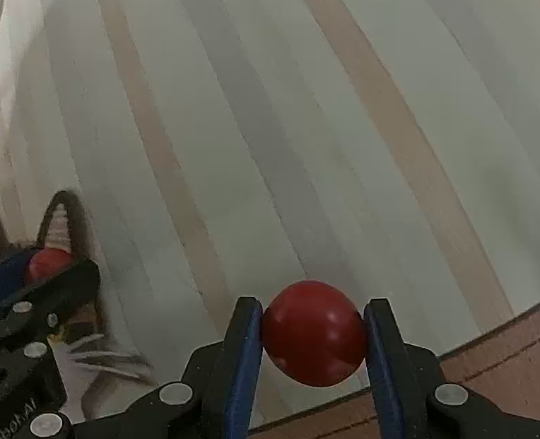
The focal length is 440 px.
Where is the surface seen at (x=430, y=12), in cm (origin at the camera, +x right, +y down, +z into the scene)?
(5.8, -7.7, 14.0)

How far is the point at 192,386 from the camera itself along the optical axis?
3.27 inches

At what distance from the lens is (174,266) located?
16.7cm

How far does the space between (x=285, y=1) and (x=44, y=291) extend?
14.3 centimetres

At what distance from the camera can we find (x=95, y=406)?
0.178m

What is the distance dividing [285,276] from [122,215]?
7.4 cm

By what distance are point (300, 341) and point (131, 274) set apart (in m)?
0.093

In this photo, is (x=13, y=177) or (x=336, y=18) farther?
(x=13, y=177)

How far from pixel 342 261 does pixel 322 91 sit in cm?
6.1

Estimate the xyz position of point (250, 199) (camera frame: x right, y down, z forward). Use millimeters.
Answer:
(-7, -7, 158)

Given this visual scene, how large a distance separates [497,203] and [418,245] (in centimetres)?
3.1

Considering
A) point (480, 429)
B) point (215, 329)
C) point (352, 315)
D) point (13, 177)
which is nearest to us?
point (480, 429)

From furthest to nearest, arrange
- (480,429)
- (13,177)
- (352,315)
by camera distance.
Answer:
(13,177) → (352,315) → (480,429)

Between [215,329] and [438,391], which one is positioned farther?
[215,329]

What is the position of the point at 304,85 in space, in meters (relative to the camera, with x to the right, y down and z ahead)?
(0.012, -0.049, 0.154)

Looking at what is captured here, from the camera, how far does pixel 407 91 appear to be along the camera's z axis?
0.467 feet

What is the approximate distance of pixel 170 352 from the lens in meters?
0.166

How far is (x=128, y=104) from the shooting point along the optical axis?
0.178 m

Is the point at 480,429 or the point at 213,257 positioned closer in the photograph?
the point at 480,429

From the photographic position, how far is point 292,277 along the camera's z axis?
0.152m

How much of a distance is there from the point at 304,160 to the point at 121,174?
0.079 m

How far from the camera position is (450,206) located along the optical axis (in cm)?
13.7

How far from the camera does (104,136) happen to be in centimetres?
18.1
